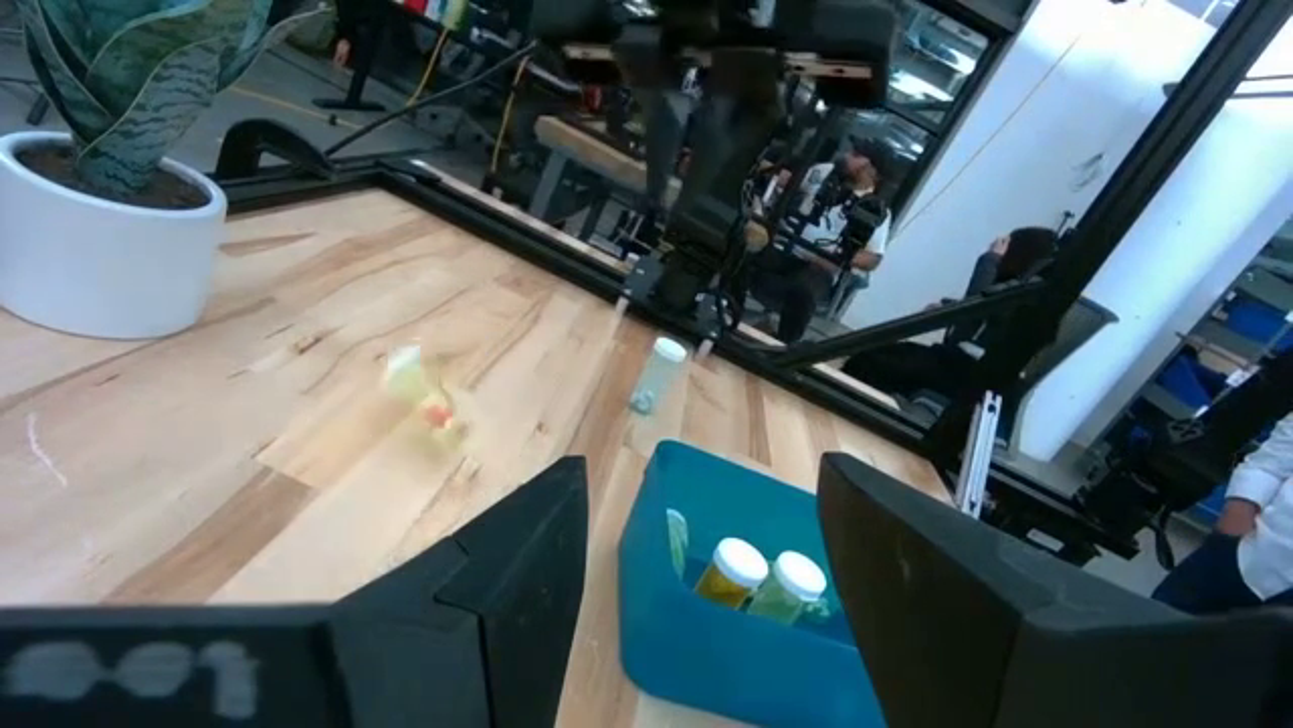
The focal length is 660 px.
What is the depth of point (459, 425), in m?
0.430
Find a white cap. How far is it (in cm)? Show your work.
Position in the image: (738, 559)
Edge pixels: (718, 547), (764, 578)
Size in the image = sqrt((764 - 718)^2 + (578 - 547)^2) = 55 px
Actual size ≈ 2.7 cm
Depth = focal length * actual size / size in the image = 660 * 2.7 / 55 = 32.4 cm
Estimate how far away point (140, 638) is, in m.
0.035
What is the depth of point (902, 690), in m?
0.078
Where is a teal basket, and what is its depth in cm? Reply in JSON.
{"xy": [770, 674], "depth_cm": 30.6}
